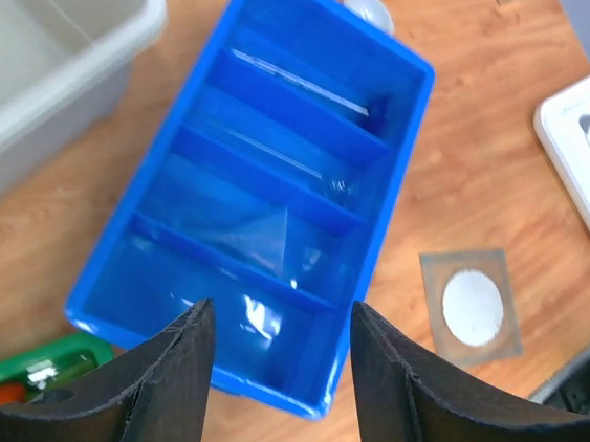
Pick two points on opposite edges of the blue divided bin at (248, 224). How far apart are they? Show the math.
Actual size ≈ 19.4 cm
Opposite edges: (154, 143), (382, 239)
Size in the image = √((382 - 154)² + (239 - 143)²) = 247 px
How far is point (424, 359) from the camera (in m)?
0.097
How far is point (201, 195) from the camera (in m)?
0.412
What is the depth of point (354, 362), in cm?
13.5
